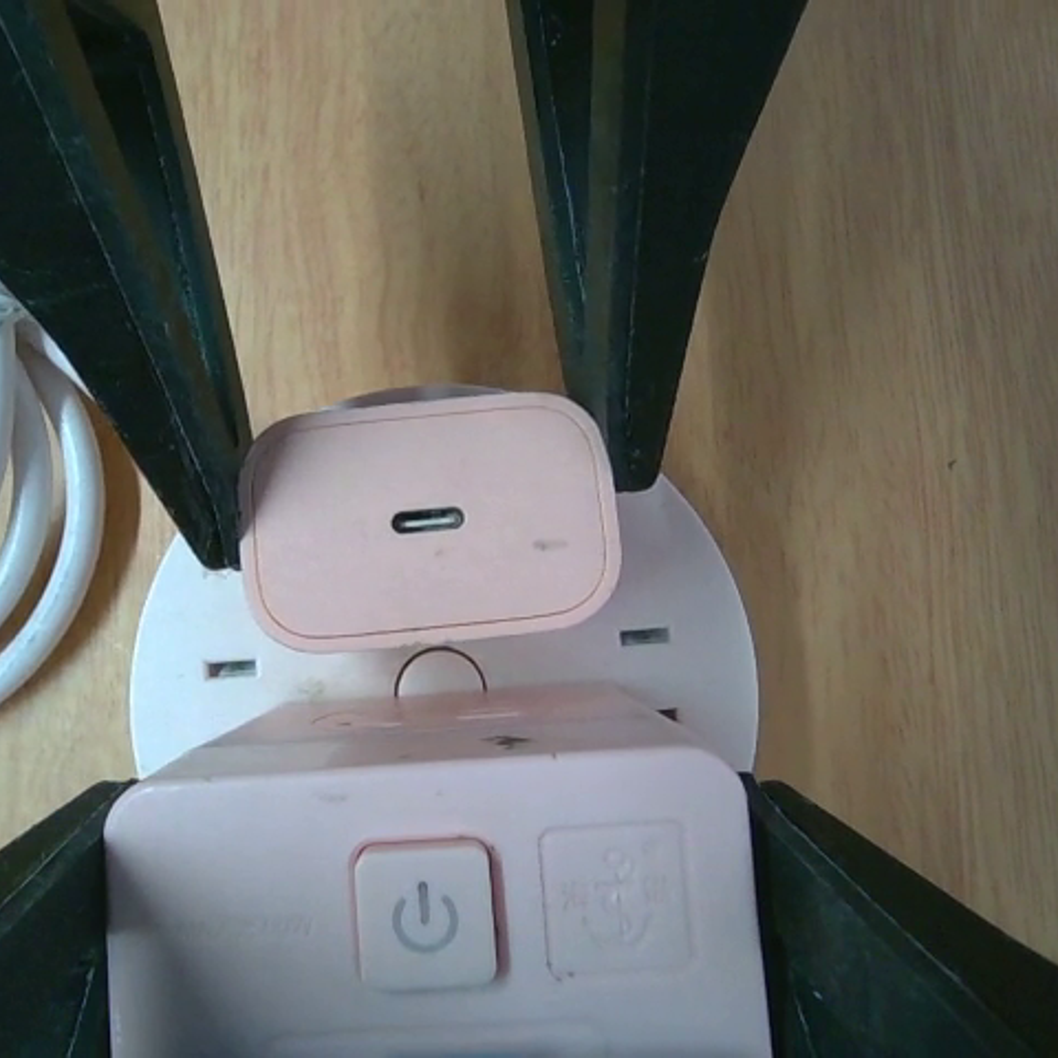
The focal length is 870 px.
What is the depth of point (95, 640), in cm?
17.3
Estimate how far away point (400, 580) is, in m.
0.096
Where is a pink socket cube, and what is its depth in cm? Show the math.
Position in the image: (461, 882)
Edges: (106, 870), (752, 870)
Size in the image = 752 - 106 = 646 px
True size ≈ 5.9 cm
Distance from the camera = focal length · true size / size in the image = 870 · 5.9 / 646 = 7.9 cm
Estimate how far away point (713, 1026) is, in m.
0.074
